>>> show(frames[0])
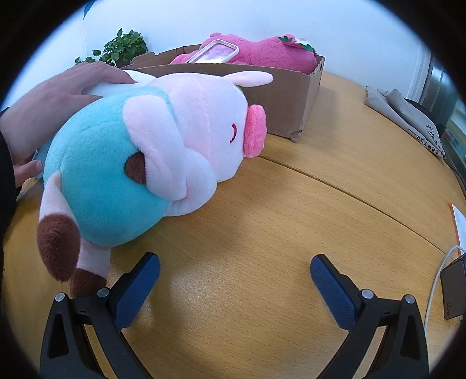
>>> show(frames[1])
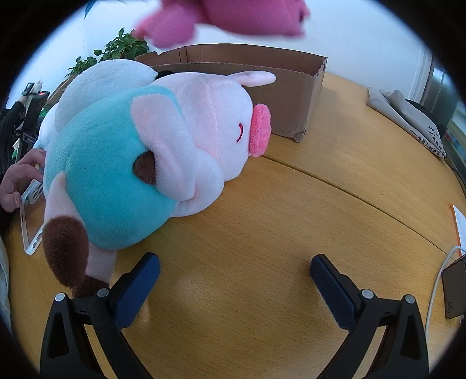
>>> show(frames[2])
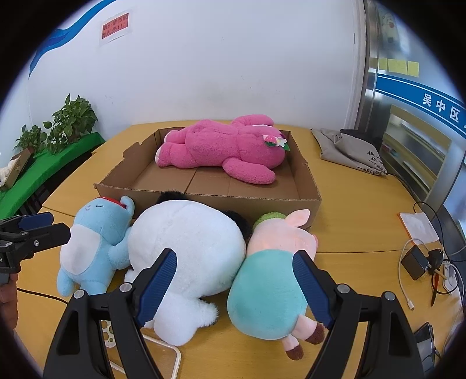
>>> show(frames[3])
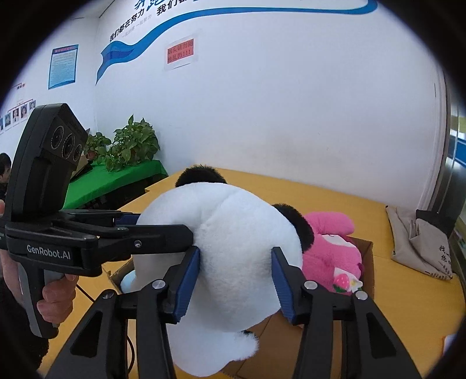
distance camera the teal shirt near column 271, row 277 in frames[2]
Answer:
6.8 inches.
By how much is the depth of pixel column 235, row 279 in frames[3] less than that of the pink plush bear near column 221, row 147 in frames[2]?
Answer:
12.5 inches.
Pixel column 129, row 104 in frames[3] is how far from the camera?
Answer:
46.2 inches.
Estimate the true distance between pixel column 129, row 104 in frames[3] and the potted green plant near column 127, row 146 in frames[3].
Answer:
20.4 inches.
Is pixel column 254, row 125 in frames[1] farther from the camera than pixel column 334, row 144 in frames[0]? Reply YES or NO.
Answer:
NO.
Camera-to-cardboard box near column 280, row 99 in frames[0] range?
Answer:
6.2 inches.
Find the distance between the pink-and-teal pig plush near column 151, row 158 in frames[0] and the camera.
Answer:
2.7 inches.
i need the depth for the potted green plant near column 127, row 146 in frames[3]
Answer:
39.9 inches.
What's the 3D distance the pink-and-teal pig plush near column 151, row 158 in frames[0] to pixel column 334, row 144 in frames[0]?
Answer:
8.3 inches.
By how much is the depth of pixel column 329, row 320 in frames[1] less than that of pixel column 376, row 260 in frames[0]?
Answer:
0.8 inches.
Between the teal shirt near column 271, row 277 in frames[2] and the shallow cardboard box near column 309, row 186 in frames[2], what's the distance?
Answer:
9.0 inches.
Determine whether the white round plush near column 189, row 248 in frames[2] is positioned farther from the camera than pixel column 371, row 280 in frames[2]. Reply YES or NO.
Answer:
NO.
